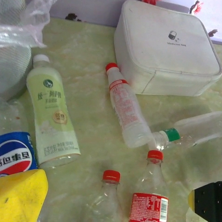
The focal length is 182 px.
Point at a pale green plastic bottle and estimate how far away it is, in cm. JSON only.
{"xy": [51, 124], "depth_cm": 28.9}
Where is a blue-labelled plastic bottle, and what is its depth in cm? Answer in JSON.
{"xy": [11, 155], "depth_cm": 25.4}
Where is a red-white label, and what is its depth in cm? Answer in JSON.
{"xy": [127, 113], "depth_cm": 35.6}
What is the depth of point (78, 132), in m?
0.360
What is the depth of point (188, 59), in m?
0.434
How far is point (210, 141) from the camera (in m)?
0.461
